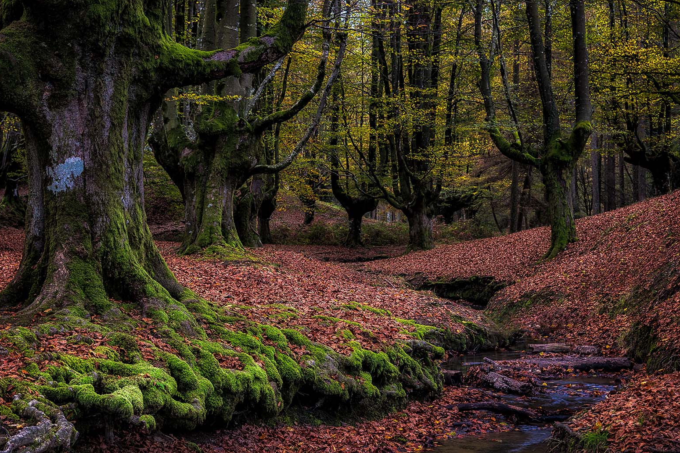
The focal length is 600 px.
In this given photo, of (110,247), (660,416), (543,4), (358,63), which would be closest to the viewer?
(660,416)

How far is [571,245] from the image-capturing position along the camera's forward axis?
55.0ft

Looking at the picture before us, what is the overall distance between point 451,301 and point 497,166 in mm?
17626

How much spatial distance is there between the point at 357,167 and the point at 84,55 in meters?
24.1

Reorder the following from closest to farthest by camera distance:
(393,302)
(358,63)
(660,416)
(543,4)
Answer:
(660,416)
(393,302)
(543,4)
(358,63)

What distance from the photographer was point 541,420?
8.09 metres

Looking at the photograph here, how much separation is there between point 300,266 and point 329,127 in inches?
521

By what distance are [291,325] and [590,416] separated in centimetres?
425

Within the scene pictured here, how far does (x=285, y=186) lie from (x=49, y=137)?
78.6 ft

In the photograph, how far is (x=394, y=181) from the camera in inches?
1122

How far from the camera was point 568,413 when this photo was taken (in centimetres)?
821

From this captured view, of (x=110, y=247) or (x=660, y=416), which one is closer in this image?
(x=660, y=416)

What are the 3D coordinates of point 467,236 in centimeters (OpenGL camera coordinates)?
(688, -51, -3265)

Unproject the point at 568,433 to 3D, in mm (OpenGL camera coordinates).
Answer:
(2242, -2032, -6036)

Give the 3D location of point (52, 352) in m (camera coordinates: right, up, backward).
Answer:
(-2.64, -1.16, -5.36)

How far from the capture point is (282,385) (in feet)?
23.8

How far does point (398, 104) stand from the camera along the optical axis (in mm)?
24742

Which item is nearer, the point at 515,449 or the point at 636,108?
the point at 515,449

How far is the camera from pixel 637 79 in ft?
73.4

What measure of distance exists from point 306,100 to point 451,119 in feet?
41.1

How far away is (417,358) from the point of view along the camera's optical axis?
10051 mm

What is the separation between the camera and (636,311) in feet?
37.8

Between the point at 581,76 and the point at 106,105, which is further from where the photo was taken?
the point at 581,76
